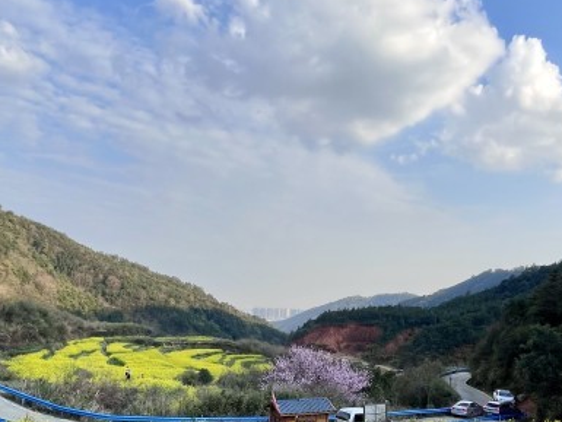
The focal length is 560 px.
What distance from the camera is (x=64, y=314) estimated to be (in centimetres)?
7198

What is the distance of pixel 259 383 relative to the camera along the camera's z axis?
40.2 metres

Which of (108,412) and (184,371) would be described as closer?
(108,412)

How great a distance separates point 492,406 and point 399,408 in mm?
6621

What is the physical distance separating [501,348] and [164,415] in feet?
90.2

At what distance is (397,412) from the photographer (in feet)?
109

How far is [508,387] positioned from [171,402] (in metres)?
27.2

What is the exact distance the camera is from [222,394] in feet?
106

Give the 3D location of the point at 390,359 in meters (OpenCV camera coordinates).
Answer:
(14.78, 20.07, 73.41)

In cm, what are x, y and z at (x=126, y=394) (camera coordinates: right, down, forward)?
(-865, 1061, 3375)

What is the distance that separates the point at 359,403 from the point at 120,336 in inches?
1454

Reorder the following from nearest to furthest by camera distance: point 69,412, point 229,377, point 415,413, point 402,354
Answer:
1. point 69,412
2. point 415,413
3. point 229,377
4. point 402,354

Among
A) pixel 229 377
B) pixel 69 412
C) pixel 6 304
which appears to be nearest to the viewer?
pixel 69 412

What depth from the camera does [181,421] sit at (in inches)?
1055

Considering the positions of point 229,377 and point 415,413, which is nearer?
point 415,413

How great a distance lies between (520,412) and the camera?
113 ft

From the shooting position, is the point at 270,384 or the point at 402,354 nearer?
the point at 270,384

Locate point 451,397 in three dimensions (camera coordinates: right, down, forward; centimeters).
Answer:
(1323, 1453, 4150)

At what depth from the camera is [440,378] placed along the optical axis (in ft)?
149

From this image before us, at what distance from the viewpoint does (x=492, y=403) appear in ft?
116

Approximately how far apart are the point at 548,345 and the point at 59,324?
50.6 meters

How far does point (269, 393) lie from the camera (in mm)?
34114

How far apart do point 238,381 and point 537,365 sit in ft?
67.2
